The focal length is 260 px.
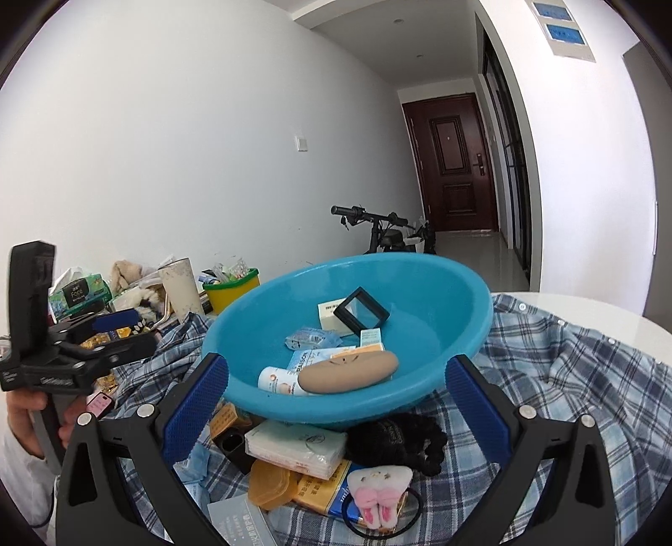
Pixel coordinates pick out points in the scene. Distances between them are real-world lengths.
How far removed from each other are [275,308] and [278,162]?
102.0 cm

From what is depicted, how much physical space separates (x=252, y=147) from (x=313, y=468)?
1.21 meters

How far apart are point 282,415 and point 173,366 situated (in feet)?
0.89

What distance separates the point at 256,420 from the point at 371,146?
97.01 inches

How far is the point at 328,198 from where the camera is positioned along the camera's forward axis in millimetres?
1583

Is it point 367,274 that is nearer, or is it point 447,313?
point 447,313

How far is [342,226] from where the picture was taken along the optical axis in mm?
1730

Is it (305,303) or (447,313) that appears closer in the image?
(447,313)

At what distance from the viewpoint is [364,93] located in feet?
6.97

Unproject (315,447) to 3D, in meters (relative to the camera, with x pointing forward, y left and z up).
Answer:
(0.167, 0.014, -0.126)

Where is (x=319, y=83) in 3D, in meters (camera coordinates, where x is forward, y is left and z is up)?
(1.462, 0.106, 1.423)

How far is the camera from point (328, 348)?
0.34 meters

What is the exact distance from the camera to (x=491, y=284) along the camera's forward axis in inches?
79.03

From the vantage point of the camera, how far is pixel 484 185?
325.5 centimetres

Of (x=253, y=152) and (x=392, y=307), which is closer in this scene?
(x=392, y=307)

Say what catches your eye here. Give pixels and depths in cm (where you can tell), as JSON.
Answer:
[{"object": "plush clip", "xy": [380, 487], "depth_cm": 13.0}, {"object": "tissue pack", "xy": [296, 447], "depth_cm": 16.6}, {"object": "black hair tie", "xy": [399, 435]}, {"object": "orange case", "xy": [269, 483], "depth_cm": 15.3}]

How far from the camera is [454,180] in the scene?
3472mm

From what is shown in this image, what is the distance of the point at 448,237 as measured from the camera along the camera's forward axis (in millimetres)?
3651
